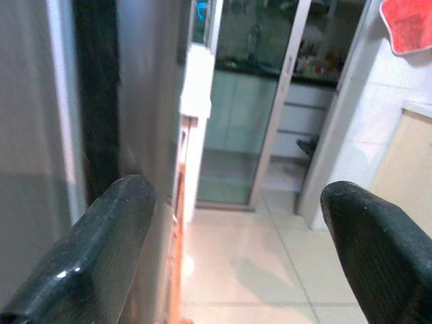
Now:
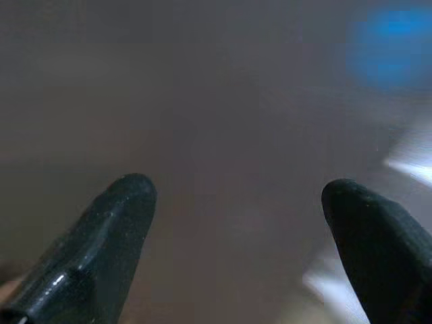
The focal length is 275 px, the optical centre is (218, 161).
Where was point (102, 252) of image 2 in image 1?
on the gripper
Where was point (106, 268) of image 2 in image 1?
on the gripper
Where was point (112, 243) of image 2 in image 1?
on the gripper
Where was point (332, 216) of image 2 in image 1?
on the gripper
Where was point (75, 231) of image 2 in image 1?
on the gripper
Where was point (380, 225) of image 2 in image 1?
on the gripper
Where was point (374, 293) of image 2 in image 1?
on the gripper
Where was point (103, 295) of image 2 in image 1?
on the gripper
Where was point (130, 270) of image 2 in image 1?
on the gripper
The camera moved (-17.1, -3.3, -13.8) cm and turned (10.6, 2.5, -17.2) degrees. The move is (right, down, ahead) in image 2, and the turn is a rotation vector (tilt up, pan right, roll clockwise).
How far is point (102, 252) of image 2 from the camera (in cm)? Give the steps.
Match in image 1: it moves with the camera, so can't triangulate
Depth by eye ≈ 6.2 cm
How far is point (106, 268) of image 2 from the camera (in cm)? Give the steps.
Match in image 1: it moves with the camera, so can't triangulate
Depth by eye ≈ 6.3 cm
